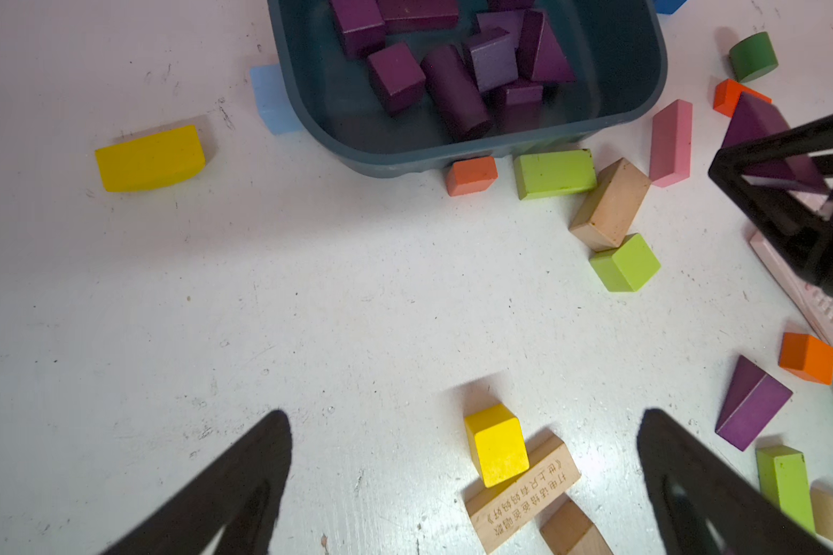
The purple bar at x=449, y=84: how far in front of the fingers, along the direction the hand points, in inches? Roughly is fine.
The purple bar at x=449, y=84: 8 inches.
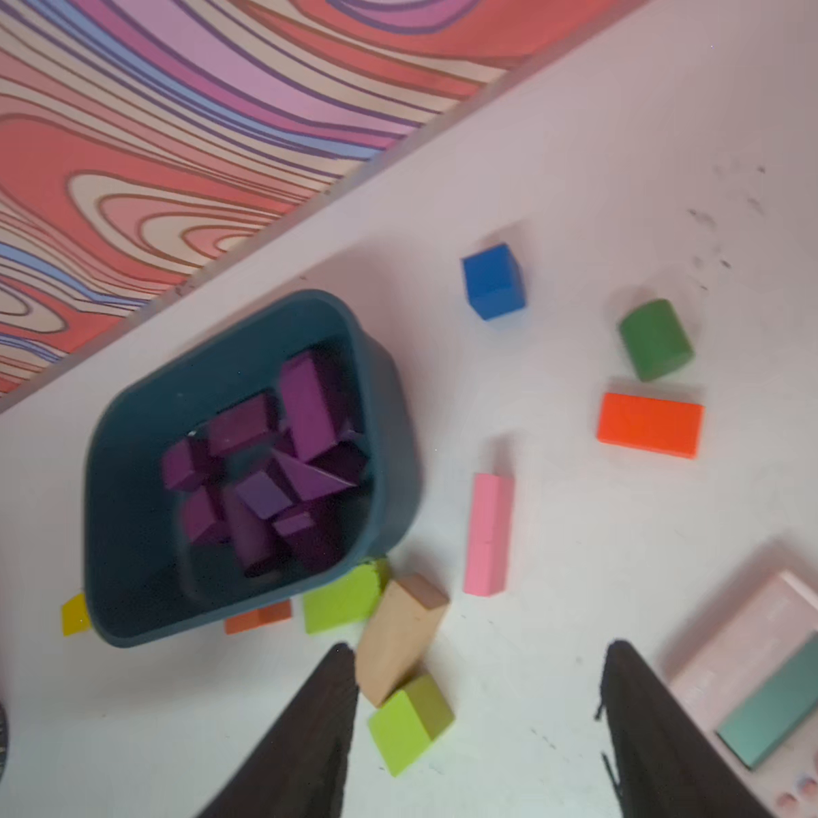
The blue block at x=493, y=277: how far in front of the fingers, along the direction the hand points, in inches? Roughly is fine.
The blue block at x=493, y=277: 9 inches.
